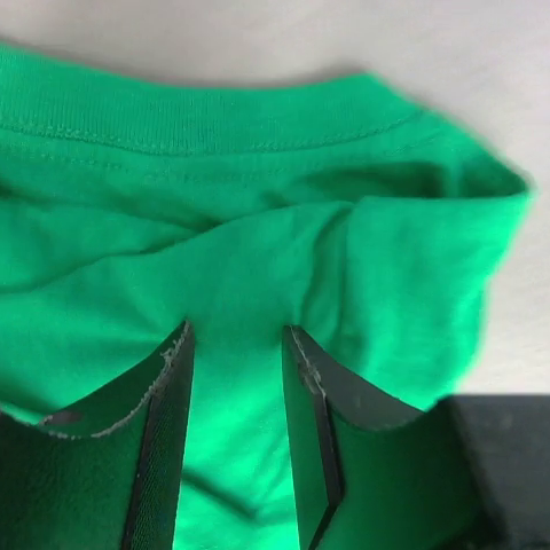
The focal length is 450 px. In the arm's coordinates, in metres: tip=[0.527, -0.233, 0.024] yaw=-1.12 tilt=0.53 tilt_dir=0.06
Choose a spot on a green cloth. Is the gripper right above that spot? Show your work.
Green cloth: pixel (78, 211)
Going straight down, the gripper lands at: (240, 332)
Offset right in the picture ≈ -0.046 m
Offset up in the picture ≈ 0.042 m
Picture right, in the arm's axes = (cos(yaw), sin(yaw)) = (cos(-1.12), sin(-1.12)) = (0.436, -0.900)
Picture up, in the arm's axes = (-sin(yaw), cos(yaw)) = (0.900, 0.436)
Move = offset right × picture right + offset up × picture up = -0.046 × (0.436, -0.900) + 0.042 × (0.900, 0.436) = (0.018, 0.060) m
Goal = tip + move = (0.527, -0.233) + (0.018, 0.060) = (0.545, -0.173) m
Distance to move = √(0.018² + 0.060²) = 0.063 m
Lined up (within 0.02 m)? 0.063 ≥ 0.02, so no
